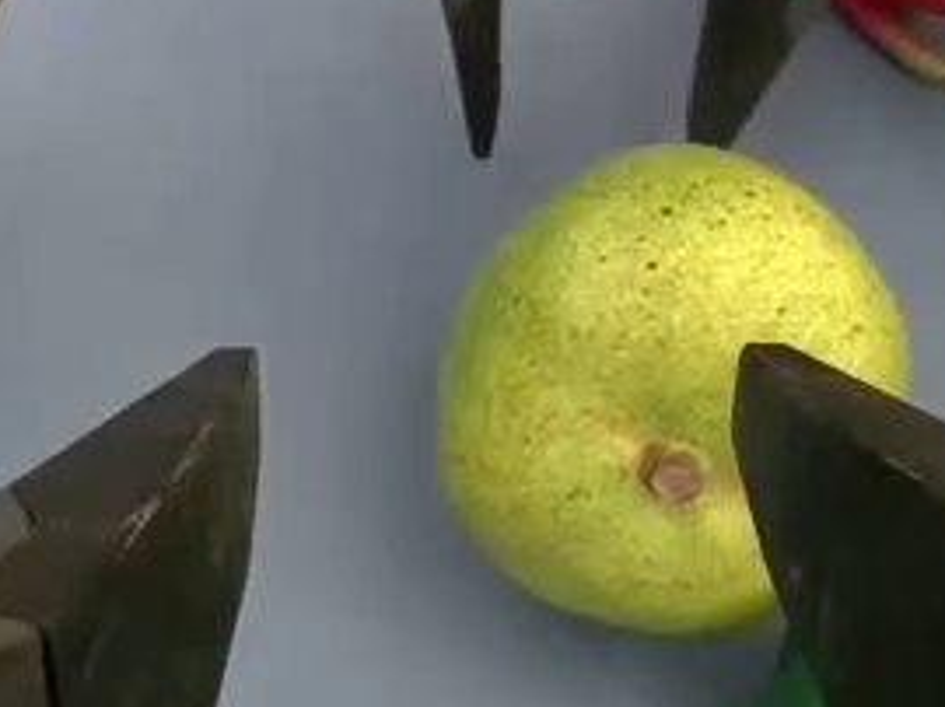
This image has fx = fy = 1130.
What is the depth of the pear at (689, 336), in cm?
18.0
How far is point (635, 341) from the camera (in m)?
0.168
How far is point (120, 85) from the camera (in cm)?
26.3
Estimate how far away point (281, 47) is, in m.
0.279
